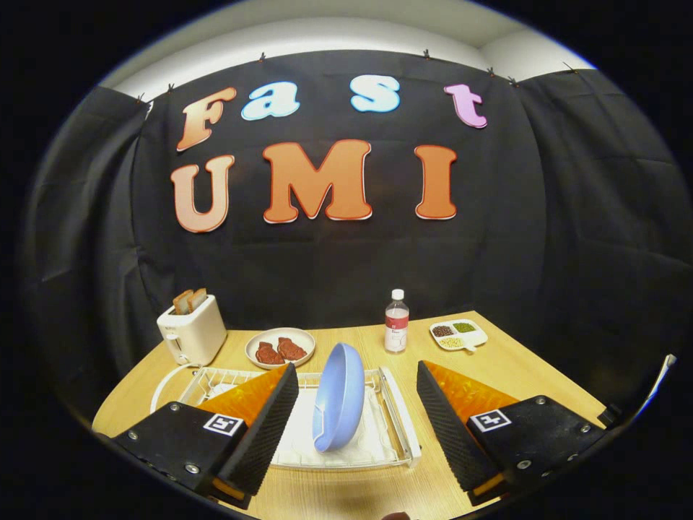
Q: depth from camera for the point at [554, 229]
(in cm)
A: 65.7
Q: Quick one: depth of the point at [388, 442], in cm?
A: 26.8
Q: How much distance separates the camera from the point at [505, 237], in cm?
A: 74.5
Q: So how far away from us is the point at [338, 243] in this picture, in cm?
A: 75.1
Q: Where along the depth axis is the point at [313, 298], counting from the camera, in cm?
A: 78.8
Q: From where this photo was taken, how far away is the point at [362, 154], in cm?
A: 68.2
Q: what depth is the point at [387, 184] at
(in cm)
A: 71.0
